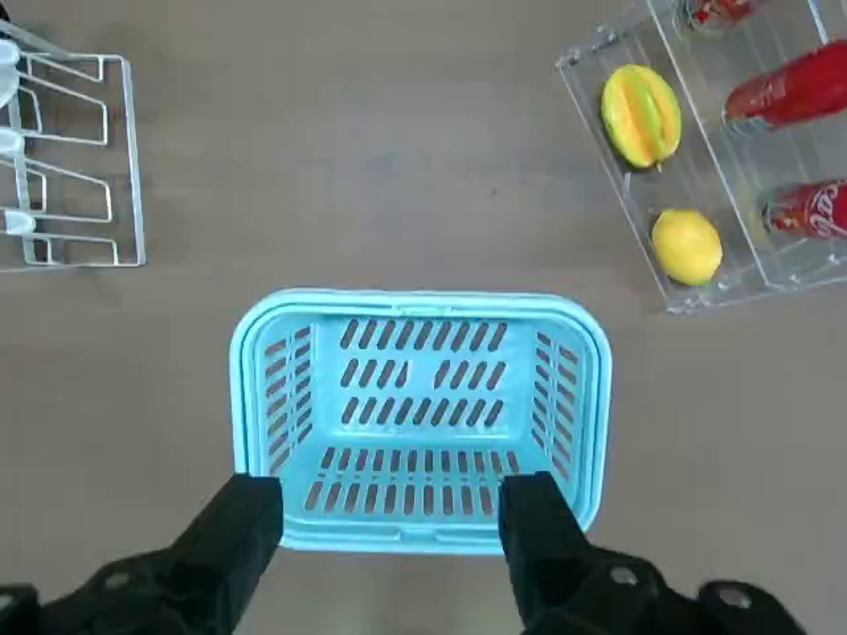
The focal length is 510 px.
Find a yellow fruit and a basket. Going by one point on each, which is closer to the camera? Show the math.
Yellow fruit: at (639, 106), depth ≈ 50.3 cm
Basket: at (389, 406), depth ≈ 62.2 cm
Compare the depths: 50.3 < 62.2
Closer: yellow fruit
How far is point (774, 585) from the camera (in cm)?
65.8
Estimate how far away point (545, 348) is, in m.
0.553
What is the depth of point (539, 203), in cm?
58.0
